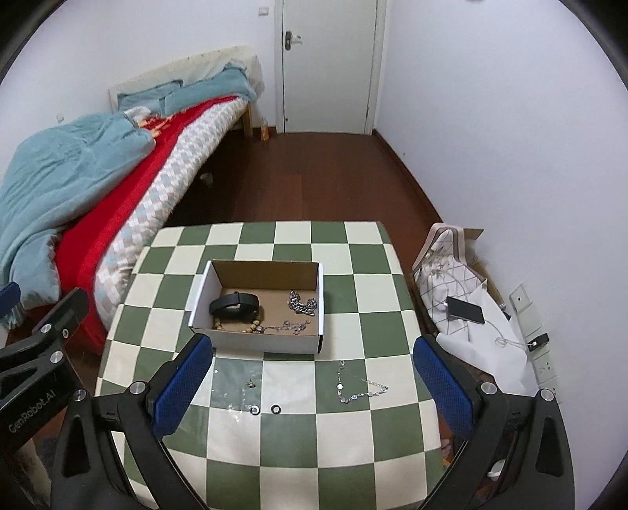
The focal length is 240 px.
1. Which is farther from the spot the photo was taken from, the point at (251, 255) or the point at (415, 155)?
The point at (415, 155), I'd say.
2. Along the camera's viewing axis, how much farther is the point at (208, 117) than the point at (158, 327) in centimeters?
Just about 72.0 centimetres.
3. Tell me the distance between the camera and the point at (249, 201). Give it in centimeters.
Looks like 130.5 centimetres.
